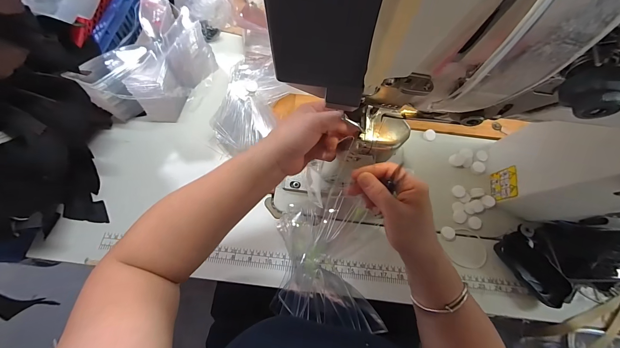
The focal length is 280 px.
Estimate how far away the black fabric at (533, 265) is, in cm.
42.8
